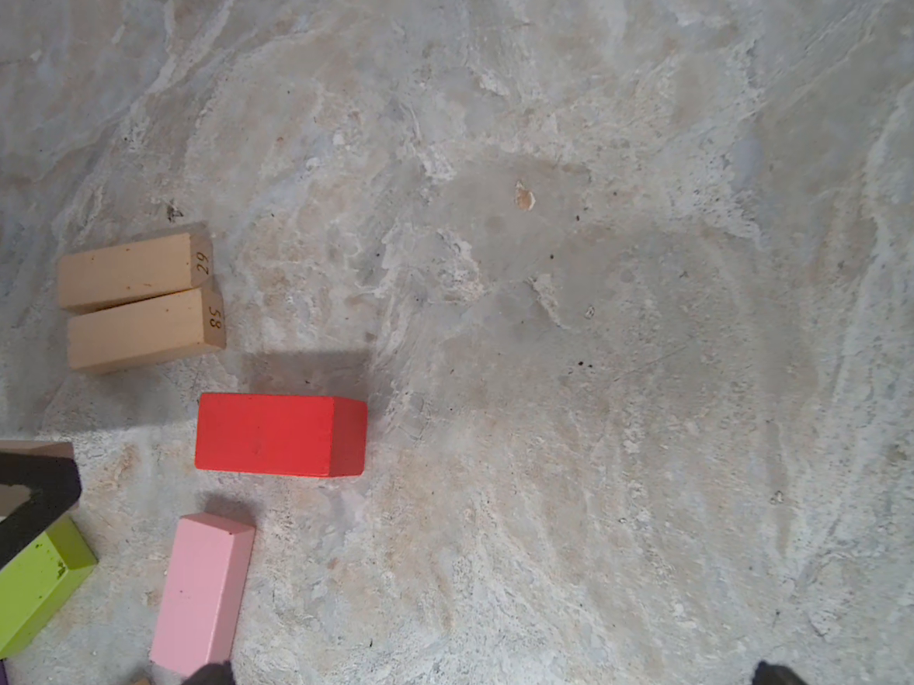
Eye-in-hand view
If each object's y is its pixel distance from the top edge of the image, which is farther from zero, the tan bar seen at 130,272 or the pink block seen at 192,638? the pink block
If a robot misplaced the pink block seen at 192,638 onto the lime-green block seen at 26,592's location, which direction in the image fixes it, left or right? right
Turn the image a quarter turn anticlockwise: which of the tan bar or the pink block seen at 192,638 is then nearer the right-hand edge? the pink block
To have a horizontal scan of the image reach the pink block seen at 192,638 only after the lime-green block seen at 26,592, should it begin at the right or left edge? left
